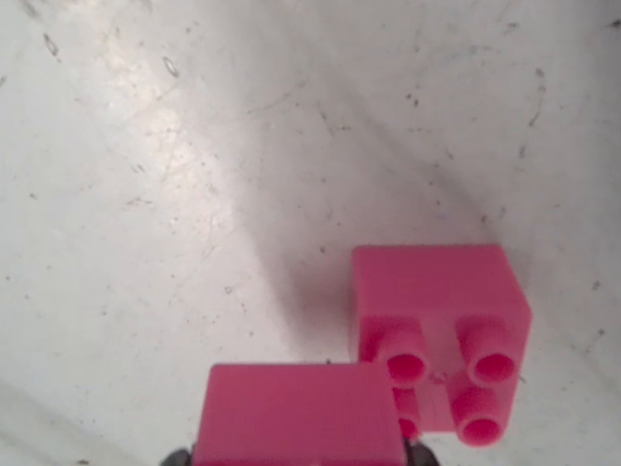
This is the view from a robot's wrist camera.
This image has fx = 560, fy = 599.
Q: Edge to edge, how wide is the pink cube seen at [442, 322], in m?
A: Around 0.032m.
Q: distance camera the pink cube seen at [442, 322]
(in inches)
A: Around 4.1in.
